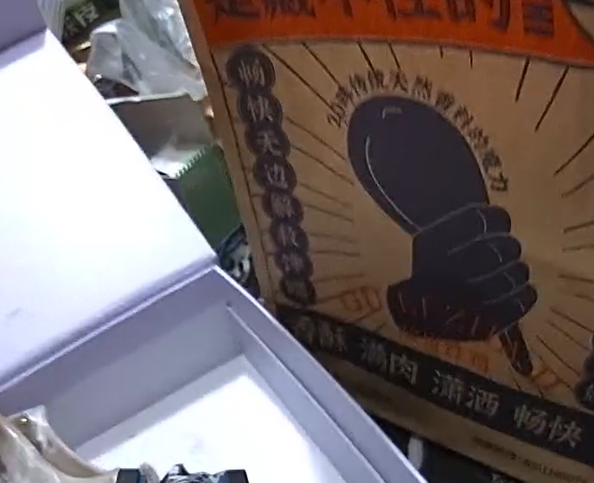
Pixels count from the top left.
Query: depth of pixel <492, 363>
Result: About 15.9 centimeters from the camera.
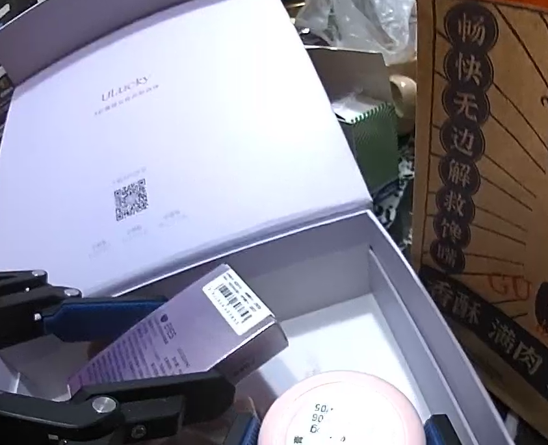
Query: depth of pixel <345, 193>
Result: About 18.1 centimeters from the camera.
